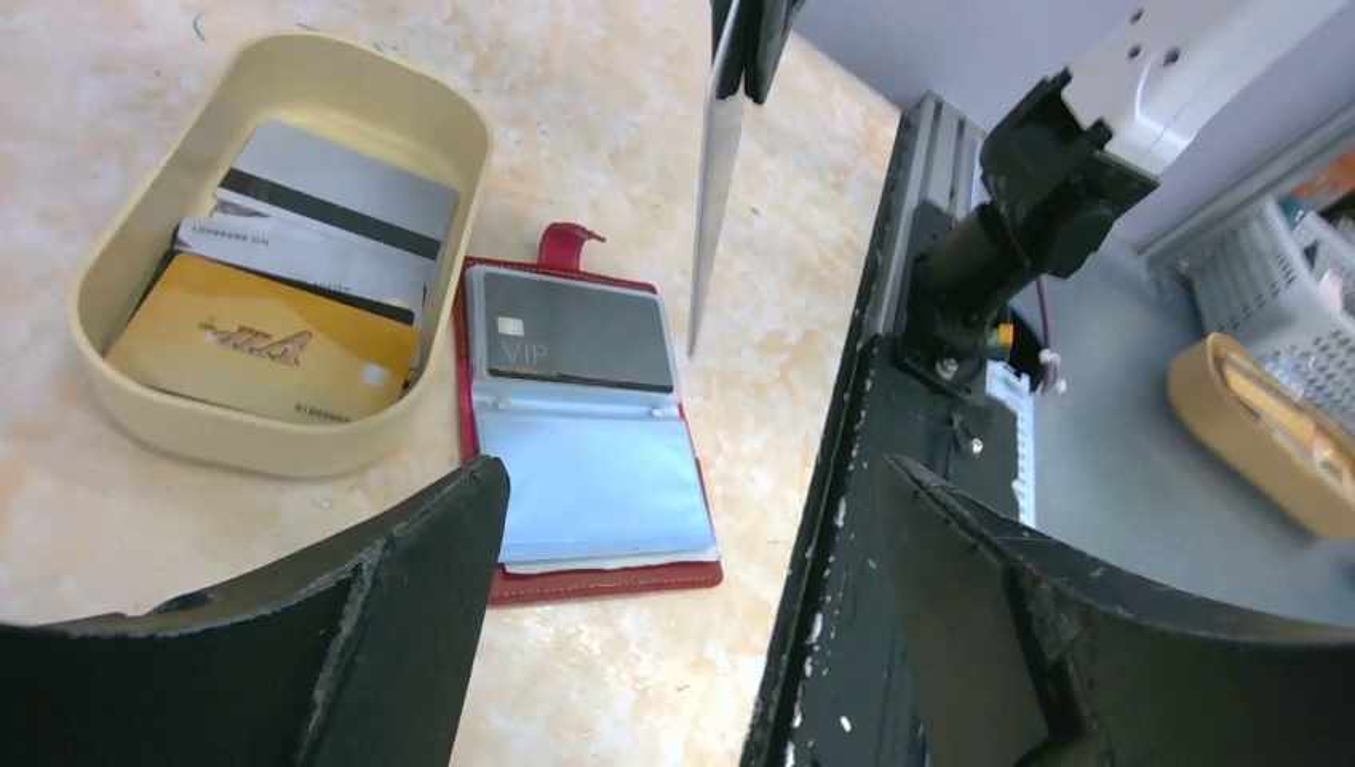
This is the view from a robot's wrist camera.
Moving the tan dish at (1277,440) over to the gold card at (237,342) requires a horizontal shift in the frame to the left.
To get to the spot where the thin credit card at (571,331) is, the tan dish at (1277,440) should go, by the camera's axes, 50.7 cm to the left, 6.7 cm up and 21.8 cm back.
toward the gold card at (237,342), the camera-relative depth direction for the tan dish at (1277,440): closer
